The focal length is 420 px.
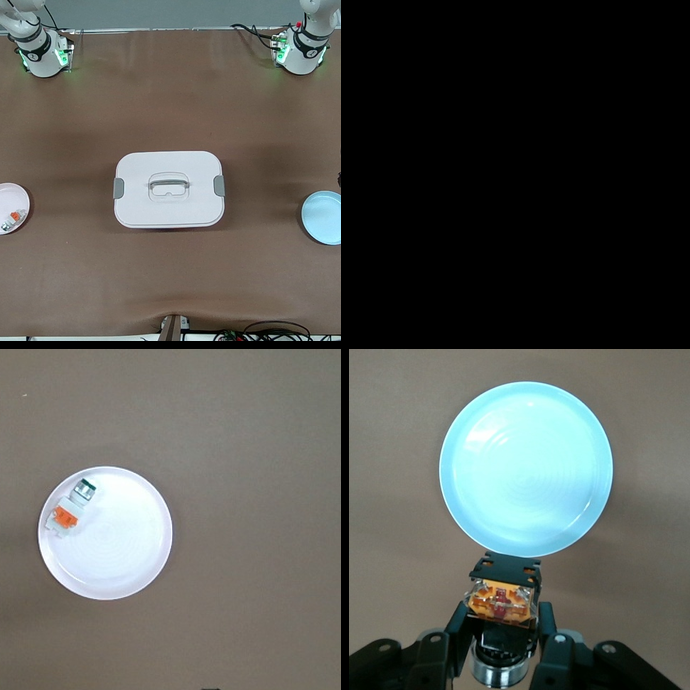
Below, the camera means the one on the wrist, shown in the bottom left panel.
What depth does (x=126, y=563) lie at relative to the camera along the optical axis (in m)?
0.585

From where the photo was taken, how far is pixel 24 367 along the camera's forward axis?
0.543m

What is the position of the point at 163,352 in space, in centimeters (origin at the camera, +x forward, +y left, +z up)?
(57.4, 1.2, 22.3)

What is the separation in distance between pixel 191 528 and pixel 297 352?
0.275 m

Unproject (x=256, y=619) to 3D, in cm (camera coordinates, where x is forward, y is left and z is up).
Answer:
(62.6, -12.5, -14.7)

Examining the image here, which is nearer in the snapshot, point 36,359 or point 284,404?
point 36,359

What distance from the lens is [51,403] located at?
553 millimetres

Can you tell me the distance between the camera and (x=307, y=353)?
1.991 ft

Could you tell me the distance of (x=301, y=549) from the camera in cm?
62.8

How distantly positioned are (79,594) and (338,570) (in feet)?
1.238

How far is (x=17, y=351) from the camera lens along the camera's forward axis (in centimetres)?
54.0

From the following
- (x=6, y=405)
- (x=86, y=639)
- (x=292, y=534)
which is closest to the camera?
(x=6, y=405)

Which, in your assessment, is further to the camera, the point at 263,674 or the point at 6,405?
the point at 263,674

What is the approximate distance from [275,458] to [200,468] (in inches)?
4.15

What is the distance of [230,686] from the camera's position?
2.057 ft

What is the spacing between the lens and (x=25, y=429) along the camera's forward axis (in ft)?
1.804

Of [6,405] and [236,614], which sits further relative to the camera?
[236,614]

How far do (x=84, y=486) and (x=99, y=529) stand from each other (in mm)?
68

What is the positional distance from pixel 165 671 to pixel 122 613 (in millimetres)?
110

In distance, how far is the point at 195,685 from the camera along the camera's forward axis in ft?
2.026

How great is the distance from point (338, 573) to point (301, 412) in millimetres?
236

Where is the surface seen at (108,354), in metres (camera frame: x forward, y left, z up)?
(0.562, 0.084, 0.220)

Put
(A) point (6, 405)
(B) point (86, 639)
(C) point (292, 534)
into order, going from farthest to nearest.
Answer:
1. (C) point (292, 534)
2. (B) point (86, 639)
3. (A) point (6, 405)
